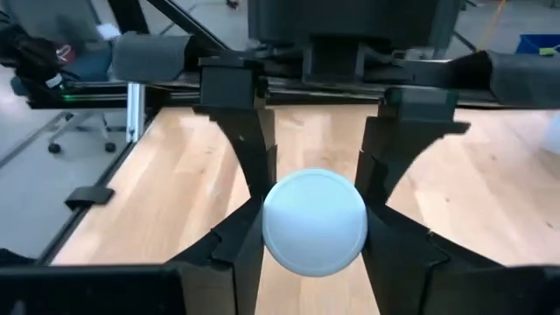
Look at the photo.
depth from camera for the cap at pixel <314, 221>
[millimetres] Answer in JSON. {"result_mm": 90}
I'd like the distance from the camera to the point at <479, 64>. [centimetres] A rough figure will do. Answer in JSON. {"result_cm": 12}
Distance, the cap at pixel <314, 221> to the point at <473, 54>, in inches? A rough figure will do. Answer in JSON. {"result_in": 4}
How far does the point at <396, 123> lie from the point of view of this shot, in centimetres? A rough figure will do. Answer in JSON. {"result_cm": 12}
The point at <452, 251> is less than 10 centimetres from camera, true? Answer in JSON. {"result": true}
